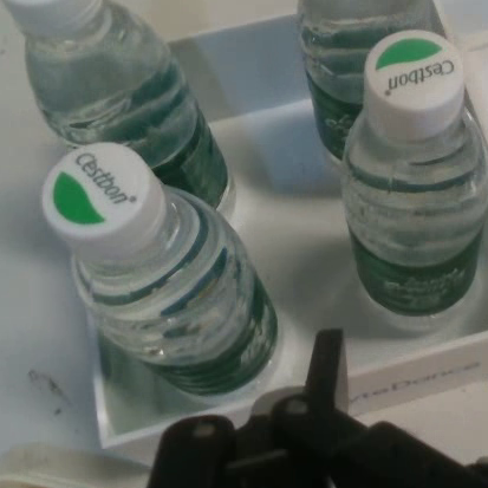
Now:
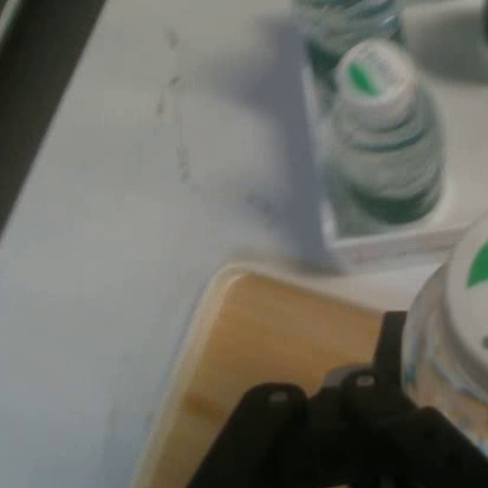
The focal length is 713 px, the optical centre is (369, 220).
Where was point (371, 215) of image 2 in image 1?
[177, 387]
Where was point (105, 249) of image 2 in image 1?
out of view
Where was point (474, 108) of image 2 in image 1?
[321, 227]
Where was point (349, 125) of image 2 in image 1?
[85, 269]
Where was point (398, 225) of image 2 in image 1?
[217, 395]
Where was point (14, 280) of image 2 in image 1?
out of view
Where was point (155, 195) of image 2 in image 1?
out of view
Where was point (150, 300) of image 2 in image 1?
out of view
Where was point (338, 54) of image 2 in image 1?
hidden
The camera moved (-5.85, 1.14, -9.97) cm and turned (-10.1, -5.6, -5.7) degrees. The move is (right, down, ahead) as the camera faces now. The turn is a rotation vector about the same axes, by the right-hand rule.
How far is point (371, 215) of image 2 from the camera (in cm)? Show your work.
Match in image 1: (177, 387)
Lens distortion: small
Corrected for the turn = (177, 387) rotated by (10.1, 5.6, 5.7) degrees = (245, 241)
Parallax in x = 245 − 371 = -126 px
Pixels from centre = 245 − 369 = -124 px
Depth = (focal length × move right − pixels from centre × move ahead) / parallax = (713 × (-5.85) − (-124) × (-9.97)) / (-126) = (-4171.05 − 1236.28) / (-126) = -5407.33 / (-126) = 42.9 cm
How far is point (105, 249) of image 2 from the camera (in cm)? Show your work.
Match in image 1: out of view, so can't triangulate
Depth by eye ≈ 49.9 cm
